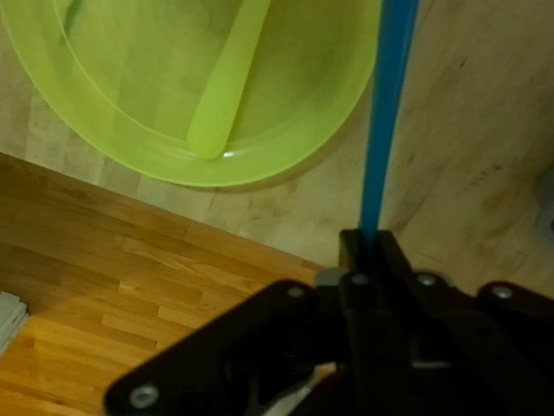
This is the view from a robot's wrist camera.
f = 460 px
> Who is nearer to the camera, pixel (205, 156) or pixel (9, 363)?
Options: pixel (9, 363) | pixel (205, 156)
pixel (205, 156)
> Is pixel (63, 333) at less than 200 cm from the camera?
Options: Yes | No
Yes
> In this photo, does pixel (480, 72) lie less than 34 cm from the point the shot was taken from?
Options: No | Yes
Yes
> Pixel (466, 277) or pixel (457, 14), which one's closer?
Options: pixel (457, 14) | pixel (466, 277)
pixel (457, 14)
> what depth is pixel (41, 84) at
Options: 14 cm | 42 cm | 24 cm
24 cm
> What is the true 3D distance from pixel (466, 277) to pixel (205, 156)?
Options: 42 cm | 9 cm | 92 cm | 20 cm
20 cm
> Not the pixel distance, the real one: how far is pixel (9, 363) from pixel (480, 72)?
Options: 20 cm | 92 cm | 43 cm | 193 cm
193 cm
